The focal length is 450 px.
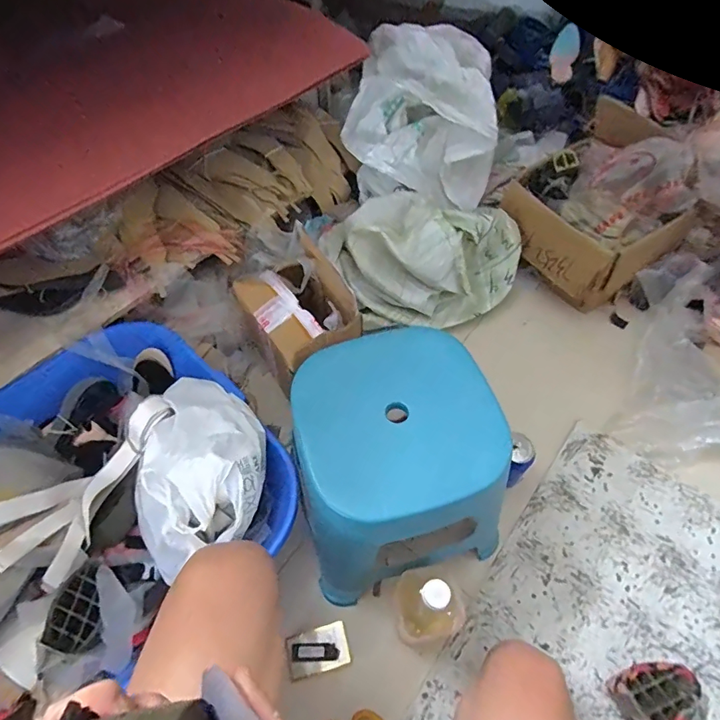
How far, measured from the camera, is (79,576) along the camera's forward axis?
25.78 inches

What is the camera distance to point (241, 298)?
865 millimetres

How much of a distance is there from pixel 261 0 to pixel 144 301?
70.7cm

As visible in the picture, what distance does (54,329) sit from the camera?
2.646 feet

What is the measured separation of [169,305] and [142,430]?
0.33 meters

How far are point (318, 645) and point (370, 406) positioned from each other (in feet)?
1.22

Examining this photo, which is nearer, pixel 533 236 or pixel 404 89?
pixel 533 236

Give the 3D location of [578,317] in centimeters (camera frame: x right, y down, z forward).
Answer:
(50.2, -9.7, 103.1)

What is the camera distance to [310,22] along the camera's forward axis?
3.481 feet

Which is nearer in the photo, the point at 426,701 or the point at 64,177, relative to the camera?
the point at 426,701

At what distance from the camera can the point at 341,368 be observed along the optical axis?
0.60 metres

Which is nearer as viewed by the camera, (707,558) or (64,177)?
(707,558)

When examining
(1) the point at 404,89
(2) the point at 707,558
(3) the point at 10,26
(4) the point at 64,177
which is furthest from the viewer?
(1) the point at 404,89

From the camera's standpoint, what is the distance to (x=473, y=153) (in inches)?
45.57

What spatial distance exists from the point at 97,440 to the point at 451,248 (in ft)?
2.46

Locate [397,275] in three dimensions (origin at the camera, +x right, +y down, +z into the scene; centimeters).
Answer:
(8.0, -18.0, 95.5)

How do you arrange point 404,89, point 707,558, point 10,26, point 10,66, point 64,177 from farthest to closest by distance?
point 404,89, point 64,177, point 707,558, point 10,66, point 10,26

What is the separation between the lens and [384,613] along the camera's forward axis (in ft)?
2.28

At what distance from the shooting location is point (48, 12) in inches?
24.08

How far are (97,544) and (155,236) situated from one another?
574 mm

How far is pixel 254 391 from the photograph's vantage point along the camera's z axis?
36.91 inches

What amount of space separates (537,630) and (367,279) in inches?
26.97

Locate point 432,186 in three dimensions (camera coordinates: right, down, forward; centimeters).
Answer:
(18.8, -45.2, 117.4)
